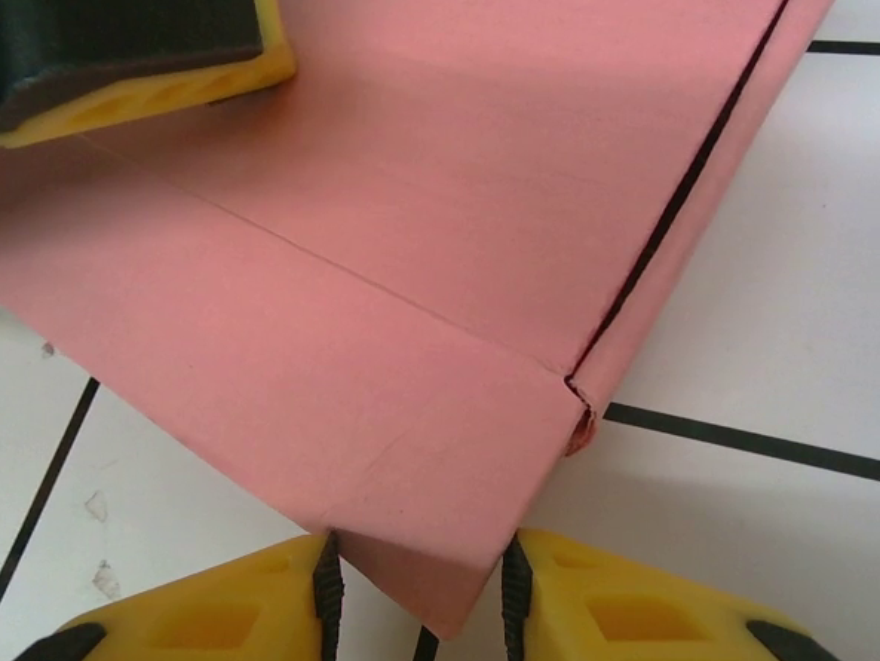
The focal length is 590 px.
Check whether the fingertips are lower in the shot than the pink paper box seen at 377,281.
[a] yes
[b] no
a
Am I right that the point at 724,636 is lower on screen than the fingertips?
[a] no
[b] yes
b
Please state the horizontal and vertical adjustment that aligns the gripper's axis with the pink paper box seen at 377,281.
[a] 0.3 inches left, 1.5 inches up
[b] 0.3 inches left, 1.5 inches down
a
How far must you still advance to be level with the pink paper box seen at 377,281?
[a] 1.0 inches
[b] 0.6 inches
a
